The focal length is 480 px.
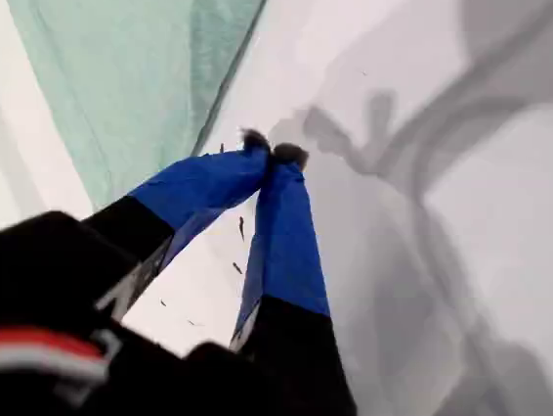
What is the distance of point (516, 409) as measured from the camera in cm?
16.2

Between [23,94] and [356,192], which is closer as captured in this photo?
[356,192]

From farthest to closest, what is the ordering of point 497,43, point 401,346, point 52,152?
point 52,152 → point 401,346 → point 497,43

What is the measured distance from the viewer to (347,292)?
18.8cm

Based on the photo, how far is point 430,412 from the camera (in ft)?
0.59

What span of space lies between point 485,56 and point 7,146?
29.1 cm

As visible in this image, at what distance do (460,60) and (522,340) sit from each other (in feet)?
0.29

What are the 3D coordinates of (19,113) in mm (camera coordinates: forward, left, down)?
(290, 157, -58)

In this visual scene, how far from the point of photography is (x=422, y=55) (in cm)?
14.3

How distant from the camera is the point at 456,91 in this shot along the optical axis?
14.2cm

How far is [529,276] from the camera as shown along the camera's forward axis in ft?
0.48

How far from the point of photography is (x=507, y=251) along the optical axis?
148 mm

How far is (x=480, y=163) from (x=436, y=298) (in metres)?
0.05

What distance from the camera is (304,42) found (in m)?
0.17

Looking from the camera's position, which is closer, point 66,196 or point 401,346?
point 401,346

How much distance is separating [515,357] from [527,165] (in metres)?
0.06

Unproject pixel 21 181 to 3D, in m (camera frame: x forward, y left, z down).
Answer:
(0.310, 0.166, -0.017)

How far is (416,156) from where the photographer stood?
15.5 cm

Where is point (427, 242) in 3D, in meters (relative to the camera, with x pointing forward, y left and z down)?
(0.162, -0.051, 0.011)

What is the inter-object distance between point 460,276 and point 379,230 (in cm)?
3.0

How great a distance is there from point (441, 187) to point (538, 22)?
2.06 inches

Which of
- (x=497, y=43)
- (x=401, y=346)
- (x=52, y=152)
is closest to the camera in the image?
(x=497, y=43)

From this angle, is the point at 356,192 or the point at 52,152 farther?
the point at 52,152
